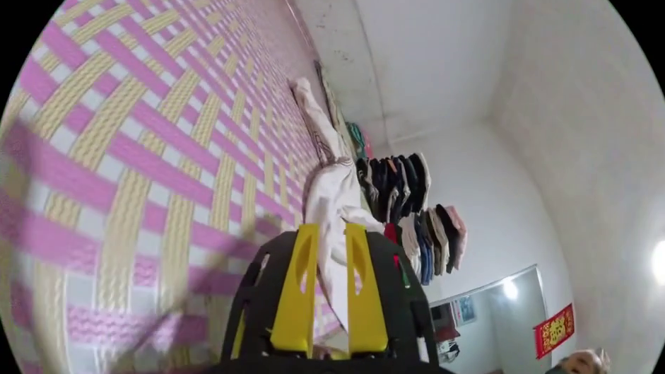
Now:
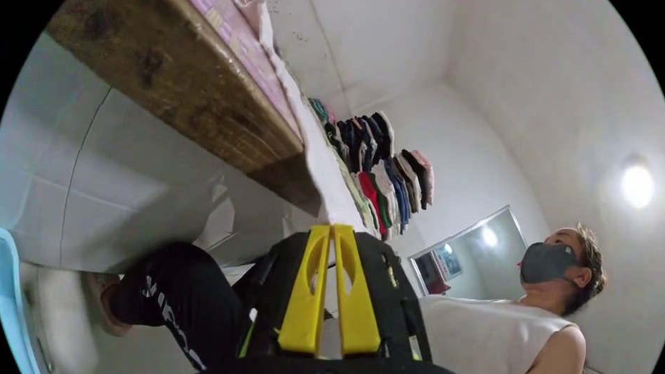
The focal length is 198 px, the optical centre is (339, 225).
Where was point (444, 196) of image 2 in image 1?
[473, 250]
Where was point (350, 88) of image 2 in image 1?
[390, 116]
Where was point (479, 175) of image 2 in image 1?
[512, 228]
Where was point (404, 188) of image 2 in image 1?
[431, 253]
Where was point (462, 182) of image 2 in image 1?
[493, 234]
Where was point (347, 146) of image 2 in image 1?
[377, 190]
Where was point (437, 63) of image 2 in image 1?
[485, 100]
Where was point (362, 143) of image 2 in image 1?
[395, 188]
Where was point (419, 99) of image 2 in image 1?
[461, 136]
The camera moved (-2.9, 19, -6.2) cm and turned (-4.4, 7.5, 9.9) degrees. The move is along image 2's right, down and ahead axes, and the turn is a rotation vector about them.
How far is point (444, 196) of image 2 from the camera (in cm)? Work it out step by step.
In image 1: (473, 250)
Lens distortion: too large to triangulate
Depth by eye ≈ 210.2 cm
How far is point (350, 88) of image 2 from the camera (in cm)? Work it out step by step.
In image 1: (390, 116)
Lens distortion: too large to triangulate
Depth by eye ≈ 213.9 cm
